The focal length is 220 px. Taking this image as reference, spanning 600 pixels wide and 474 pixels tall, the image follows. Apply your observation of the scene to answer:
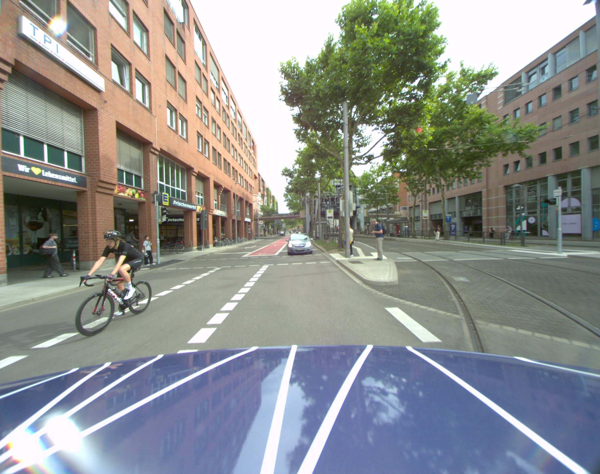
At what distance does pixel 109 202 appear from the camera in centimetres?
1084

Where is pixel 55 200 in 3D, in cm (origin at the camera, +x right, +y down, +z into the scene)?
(-1288, -192, 1133)

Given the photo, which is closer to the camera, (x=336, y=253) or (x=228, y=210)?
(x=336, y=253)

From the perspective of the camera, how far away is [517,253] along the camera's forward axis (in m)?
13.5

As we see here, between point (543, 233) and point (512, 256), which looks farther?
point (543, 233)

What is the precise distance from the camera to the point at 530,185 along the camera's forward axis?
26.7 metres

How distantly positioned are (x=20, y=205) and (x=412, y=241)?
1171 inches

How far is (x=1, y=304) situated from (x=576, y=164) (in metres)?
39.1

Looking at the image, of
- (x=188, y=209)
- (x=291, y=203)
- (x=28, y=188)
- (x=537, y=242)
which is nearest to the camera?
(x=28, y=188)

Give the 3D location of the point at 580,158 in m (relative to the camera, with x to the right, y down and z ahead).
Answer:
(26.50, -7.40, 21.80)

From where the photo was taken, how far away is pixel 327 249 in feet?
60.0

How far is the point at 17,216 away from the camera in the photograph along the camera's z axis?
10.4 meters

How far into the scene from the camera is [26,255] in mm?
10766

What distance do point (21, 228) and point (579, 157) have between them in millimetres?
42291

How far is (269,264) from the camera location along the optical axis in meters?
11.8

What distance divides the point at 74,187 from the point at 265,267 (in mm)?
8940

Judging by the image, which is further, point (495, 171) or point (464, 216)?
point (464, 216)

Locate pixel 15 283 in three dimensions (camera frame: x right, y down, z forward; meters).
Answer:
(-10.67, 1.73, 8.07)

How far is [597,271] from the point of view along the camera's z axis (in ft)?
26.4

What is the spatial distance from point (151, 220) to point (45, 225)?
190 inches

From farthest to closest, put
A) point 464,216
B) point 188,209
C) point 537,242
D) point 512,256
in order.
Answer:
point 464,216 > point 537,242 > point 188,209 > point 512,256

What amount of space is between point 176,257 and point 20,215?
7.51m

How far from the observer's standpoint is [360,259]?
40.8 feet
